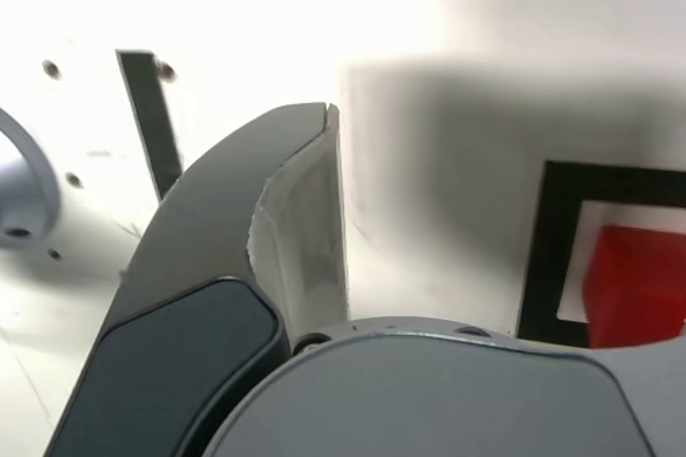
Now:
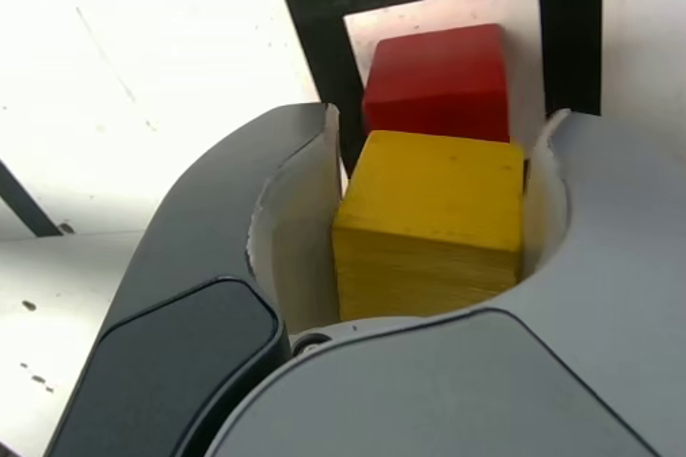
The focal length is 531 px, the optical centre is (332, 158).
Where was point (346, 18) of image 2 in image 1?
[583, 201]
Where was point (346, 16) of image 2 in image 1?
[584, 200]
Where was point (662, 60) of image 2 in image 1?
out of view
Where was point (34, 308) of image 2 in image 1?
hidden
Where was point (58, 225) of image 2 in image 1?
hidden
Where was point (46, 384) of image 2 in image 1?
hidden
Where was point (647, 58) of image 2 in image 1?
out of view
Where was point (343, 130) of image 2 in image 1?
[535, 277]
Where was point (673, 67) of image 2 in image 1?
out of view
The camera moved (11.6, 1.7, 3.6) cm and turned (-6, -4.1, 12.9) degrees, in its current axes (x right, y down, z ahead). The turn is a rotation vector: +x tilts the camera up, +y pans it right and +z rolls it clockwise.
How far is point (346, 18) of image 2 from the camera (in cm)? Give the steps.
Match in image 1: (583, 201)
Lens distortion: small
Corrected for the turn = (583, 201) rotated by (6, 4.1, -12.9) degrees = (629, 83)
Disparity in x = 629 - 346 = 283 px
Pixels from centre = 629 - 332 = 297 px
Depth = (focal length * move right - pixels from centre * move ahead) / disparity = (531 * 11.6 - 297 * 3.6) / 283 = (6159.6 - 1069.2) / 283 = 5090.4 / 283 = 18.0 cm
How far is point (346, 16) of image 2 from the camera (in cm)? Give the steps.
Match in image 1: (584, 200)
Lens distortion: small
Corrected for the turn = (584, 200) rotated by (6, 4.1, -12.9) degrees = (630, 81)
Disparity in x = 630 - 346 = 284 px
Pixels from centre = 630 - 332 = 298 px
Depth = (focal length * move right - pixels from centre * move ahead) / disparity = (531 * 11.6 - 298 * 3.6) / 284 = (6159.6 - 1072.8) / 284 = 5086.8 / 284 = 17.9 cm
